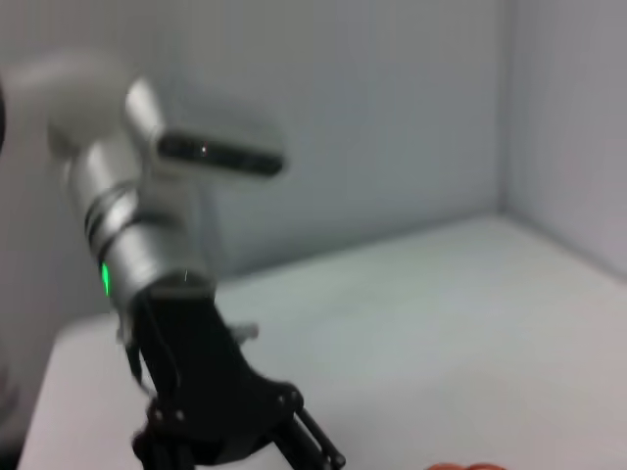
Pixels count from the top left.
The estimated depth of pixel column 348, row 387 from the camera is 19.4 inches.
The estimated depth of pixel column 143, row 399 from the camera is 20.1 inches.
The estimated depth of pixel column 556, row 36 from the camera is 23.6 inches.
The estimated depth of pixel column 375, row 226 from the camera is 28.2 inches.
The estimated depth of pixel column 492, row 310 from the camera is 22.1 inches.
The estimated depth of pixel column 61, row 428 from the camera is 19.9 inches.
